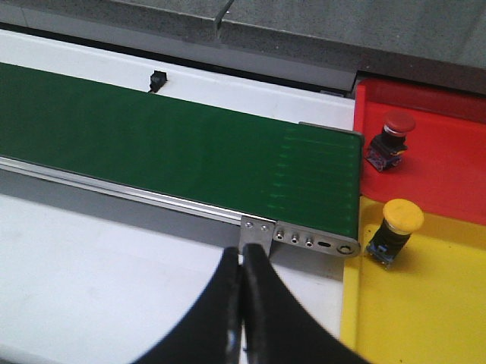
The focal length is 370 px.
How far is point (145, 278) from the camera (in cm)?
38.3
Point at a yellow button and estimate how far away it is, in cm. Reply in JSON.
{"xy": [404, 216], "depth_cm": 35.5}
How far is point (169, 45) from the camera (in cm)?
62.8
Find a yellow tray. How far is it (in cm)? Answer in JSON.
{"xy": [418, 311], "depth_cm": 37.0}
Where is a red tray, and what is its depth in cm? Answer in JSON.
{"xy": [439, 174], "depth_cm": 49.8}
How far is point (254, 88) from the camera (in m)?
0.611
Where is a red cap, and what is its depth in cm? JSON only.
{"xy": [399, 121], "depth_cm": 44.9}
